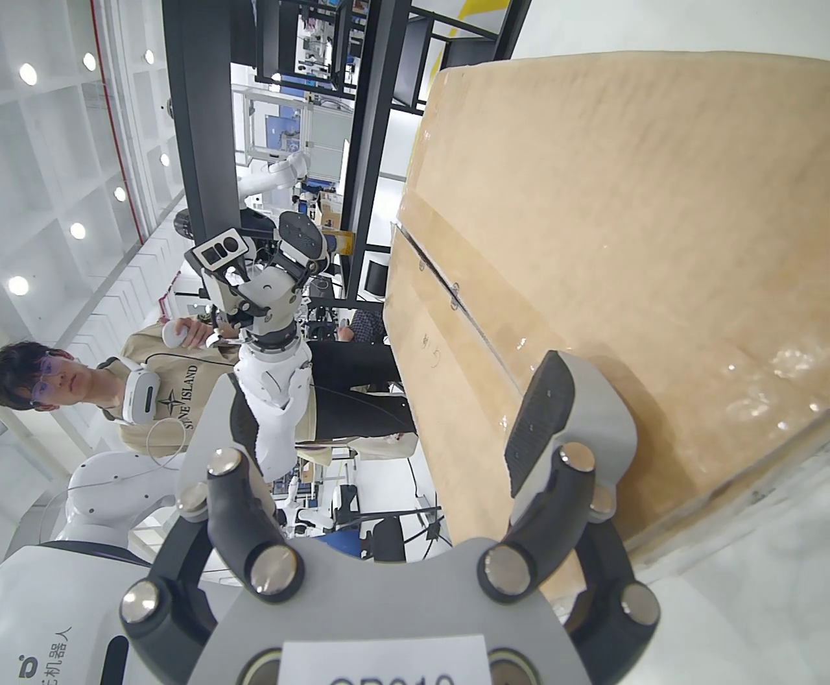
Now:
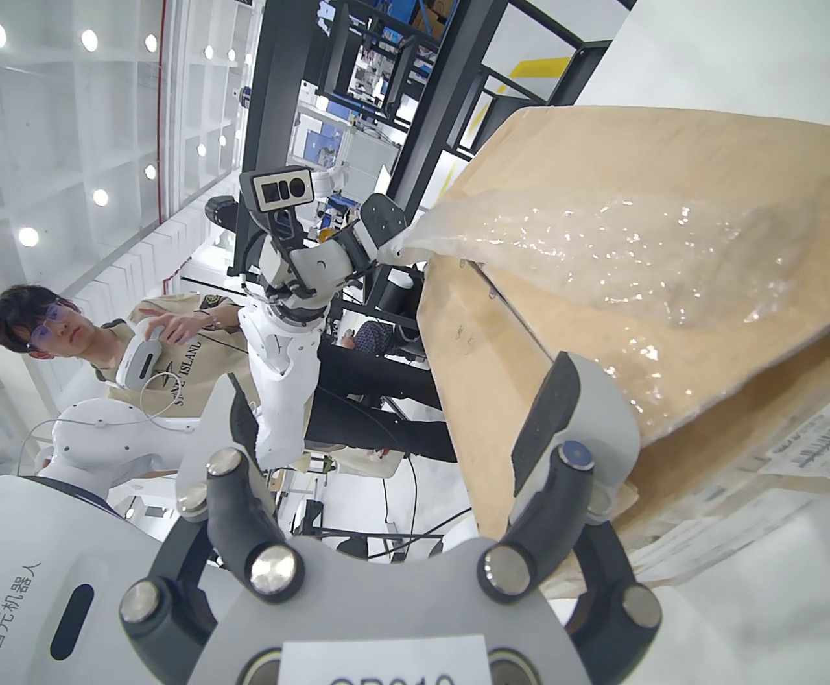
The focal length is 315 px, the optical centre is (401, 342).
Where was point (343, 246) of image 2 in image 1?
[281, 268]
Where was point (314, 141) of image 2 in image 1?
[273, 126]
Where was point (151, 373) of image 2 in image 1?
[155, 405]
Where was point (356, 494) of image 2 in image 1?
[384, 475]
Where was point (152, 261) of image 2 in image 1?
[143, 282]
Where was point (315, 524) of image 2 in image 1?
[352, 507]
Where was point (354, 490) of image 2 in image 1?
[382, 471]
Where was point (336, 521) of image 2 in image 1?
[370, 502]
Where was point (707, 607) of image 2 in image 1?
[710, 596]
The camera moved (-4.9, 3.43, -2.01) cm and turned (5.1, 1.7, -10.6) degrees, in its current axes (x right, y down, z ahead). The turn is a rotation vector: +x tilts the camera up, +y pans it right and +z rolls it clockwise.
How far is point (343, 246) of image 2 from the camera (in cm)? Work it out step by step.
In image 1: (281, 268)
Lens distortion: small
Corrected for the turn = (281, 268) rotated by (-5.1, -1.7, 10.6) degrees = (286, 275)
Parallax in x = 286 − 343 = -57 px
Pixels from centre = 286 − 401 = -115 px
Depth = (focal length × move right − pixels from centre × move ahead) / parallax = (315 × (-4.9) − (-115) × (-2.01)) / (-57) = (-1543.5 − 231.15) / (-57) = -1774.65 / (-57) = 31.1 cm
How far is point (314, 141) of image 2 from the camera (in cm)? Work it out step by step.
In image 1: (273, 126)
Lens distortion: too large to triangulate
Estimated depth ≈ 302.5 cm
